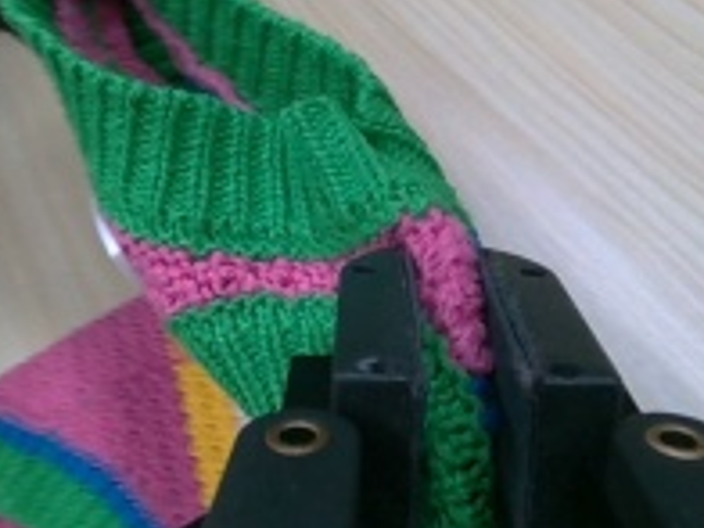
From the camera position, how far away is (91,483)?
0.196 metres

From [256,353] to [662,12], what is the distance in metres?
0.208

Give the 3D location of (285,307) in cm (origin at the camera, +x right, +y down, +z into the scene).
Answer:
(-1.0, 0.7, 12.1)

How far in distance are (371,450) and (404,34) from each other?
0.232m

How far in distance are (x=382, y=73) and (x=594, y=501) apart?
0.219 metres

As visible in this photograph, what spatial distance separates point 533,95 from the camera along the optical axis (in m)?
0.253

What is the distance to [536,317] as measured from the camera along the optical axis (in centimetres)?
8.4

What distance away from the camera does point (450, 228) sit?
109 mm

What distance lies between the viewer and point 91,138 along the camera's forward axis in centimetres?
12.4

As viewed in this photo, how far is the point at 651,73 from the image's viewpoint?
0.808ft

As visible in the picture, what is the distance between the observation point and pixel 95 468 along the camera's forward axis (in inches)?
7.79

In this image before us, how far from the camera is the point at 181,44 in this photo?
15.6 centimetres

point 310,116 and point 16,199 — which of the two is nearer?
point 310,116

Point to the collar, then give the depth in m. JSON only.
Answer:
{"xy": [231, 167], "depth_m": 0.126}

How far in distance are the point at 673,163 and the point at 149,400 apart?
16.3 centimetres

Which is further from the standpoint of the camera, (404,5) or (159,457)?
(404,5)

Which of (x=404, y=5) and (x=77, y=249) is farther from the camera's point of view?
(x=404, y=5)

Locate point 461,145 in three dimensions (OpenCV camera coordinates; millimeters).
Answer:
(35, -38, 247)
